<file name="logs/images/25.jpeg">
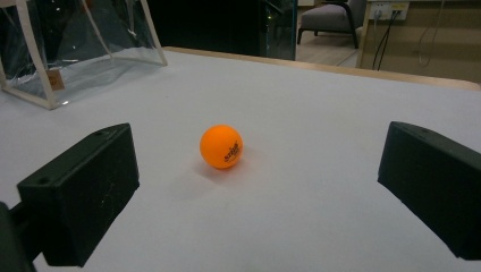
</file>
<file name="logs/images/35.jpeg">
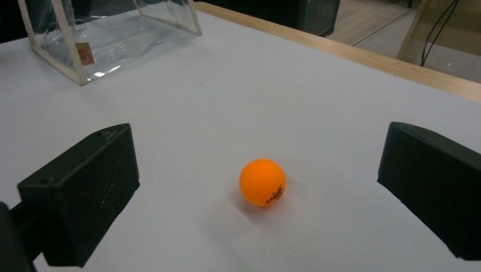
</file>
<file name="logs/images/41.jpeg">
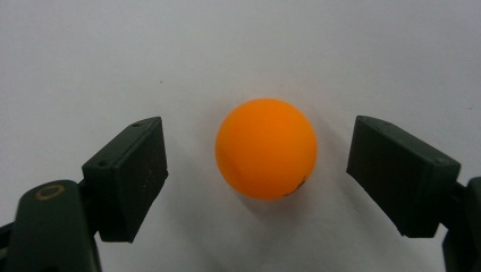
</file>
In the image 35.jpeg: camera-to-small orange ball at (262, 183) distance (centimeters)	19.5
